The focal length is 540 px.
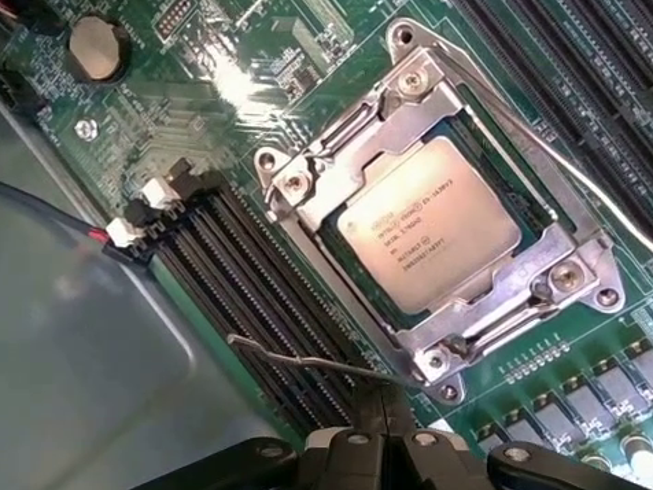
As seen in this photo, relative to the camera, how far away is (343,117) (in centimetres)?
16.2

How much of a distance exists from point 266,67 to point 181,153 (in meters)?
0.042

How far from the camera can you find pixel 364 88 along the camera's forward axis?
162 mm

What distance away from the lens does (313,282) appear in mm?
179

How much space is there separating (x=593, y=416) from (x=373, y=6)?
136 millimetres

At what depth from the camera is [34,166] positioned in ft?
0.632

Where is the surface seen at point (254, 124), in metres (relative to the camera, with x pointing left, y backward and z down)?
(0.023, -0.175, -0.039)

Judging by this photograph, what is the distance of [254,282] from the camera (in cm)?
18.3

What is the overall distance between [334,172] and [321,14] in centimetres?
4.7

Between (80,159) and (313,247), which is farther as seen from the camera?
(80,159)

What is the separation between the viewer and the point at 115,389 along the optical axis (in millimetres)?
160

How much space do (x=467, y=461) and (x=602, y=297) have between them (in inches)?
3.12

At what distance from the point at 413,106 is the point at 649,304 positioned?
8.7cm

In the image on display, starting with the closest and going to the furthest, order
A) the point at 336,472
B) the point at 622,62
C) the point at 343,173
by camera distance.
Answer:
the point at 336,472
the point at 622,62
the point at 343,173

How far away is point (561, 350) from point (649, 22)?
92 mm

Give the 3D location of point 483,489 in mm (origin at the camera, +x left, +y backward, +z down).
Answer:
(-26, -87, 40)

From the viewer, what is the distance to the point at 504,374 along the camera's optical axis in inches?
6.57

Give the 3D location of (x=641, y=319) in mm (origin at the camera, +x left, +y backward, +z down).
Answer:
(-90, -151, 21)

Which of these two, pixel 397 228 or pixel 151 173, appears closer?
pixel 397 228

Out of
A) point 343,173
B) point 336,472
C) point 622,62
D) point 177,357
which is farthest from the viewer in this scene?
point 177,357

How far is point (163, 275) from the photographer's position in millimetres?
195

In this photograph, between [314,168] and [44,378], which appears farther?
[314,168]

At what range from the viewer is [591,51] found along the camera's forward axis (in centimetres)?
14.0
